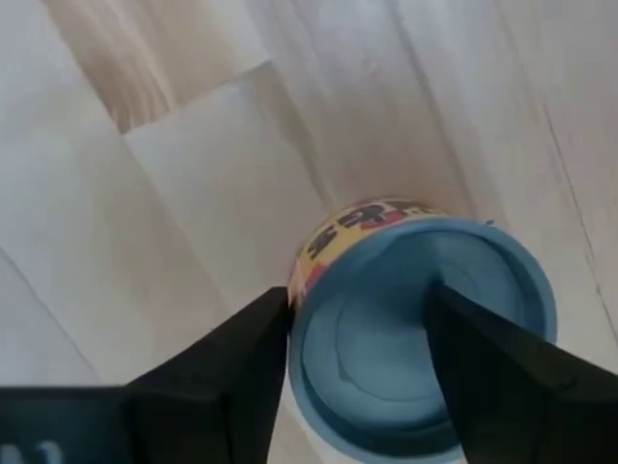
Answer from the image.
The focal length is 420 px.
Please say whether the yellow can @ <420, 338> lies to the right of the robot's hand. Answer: yes
